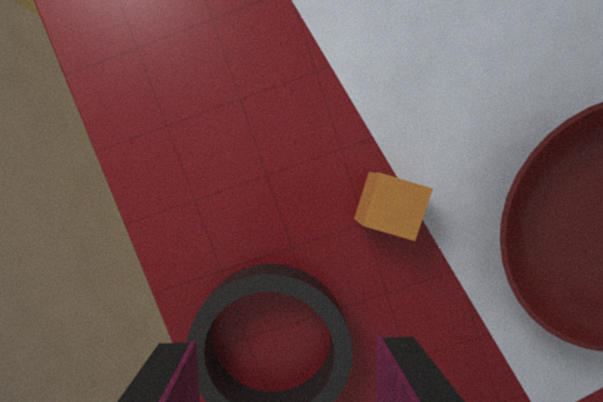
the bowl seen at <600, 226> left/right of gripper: right
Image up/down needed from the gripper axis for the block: up
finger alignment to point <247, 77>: left: 2.2 centimeters / up: 11.3 centimeters
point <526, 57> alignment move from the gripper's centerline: right: 13.9 centimeters / up: 12.4 centimeters
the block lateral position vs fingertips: right: 5.7 centimeters
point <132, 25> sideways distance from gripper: left: 8.8 centimeters
